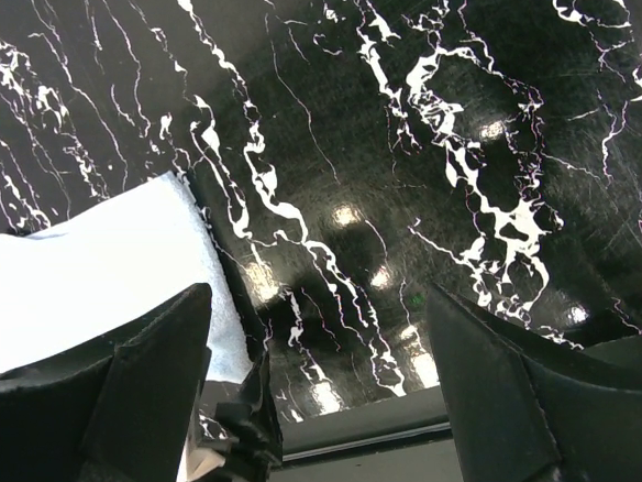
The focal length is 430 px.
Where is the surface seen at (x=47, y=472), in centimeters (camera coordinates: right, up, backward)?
(-4.1, -3.5, -6.4)

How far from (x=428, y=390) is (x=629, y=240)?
0.568 ft

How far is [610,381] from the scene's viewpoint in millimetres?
67

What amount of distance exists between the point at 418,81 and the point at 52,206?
0.392m

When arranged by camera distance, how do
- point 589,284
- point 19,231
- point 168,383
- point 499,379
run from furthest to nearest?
1. point 19,231
2. point 589,284
3. point 168,383
4. point 499,379

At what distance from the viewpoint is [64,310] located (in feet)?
1.501

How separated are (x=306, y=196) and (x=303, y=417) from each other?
20.2cm

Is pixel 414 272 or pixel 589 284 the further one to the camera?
pixel 414 272

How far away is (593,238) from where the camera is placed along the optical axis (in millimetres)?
261

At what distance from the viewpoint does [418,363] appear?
0.329 metres

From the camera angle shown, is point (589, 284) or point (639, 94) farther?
point (589, 284)

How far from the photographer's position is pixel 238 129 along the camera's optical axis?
33.9cm

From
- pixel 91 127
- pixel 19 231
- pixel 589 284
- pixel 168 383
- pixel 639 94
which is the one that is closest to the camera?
pixel 168 383

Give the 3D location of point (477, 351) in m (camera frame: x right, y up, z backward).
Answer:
(0.037, -0.026, -0.101)

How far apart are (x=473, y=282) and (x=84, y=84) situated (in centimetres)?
37.8

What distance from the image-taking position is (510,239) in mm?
280

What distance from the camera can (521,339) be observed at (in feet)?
0.308

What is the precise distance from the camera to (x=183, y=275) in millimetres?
379

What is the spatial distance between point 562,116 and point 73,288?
463 millimetres

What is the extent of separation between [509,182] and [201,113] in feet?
0.784

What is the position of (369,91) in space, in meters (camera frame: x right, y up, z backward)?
(0.033, 0.101, -0.291)

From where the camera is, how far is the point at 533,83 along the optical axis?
25.2cm

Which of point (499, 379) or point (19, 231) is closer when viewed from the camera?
point (499, 379)
